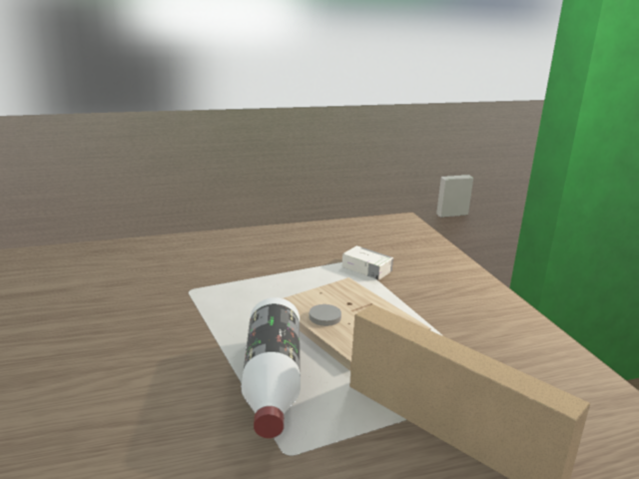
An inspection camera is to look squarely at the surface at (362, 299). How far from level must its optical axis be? Roughly 89 deg
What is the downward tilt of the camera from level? Roughly 24 deg
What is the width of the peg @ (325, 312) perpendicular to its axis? Roughly 0.043 m
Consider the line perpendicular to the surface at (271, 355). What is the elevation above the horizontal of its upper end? Roughly 89 deg
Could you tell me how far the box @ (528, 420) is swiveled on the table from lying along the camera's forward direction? Roughly 49 deg
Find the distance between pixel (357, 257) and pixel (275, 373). Roughly 0.375 m
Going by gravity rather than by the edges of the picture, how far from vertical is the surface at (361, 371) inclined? Roughly 0 deg
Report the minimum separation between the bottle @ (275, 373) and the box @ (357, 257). Roughly 0.215 m
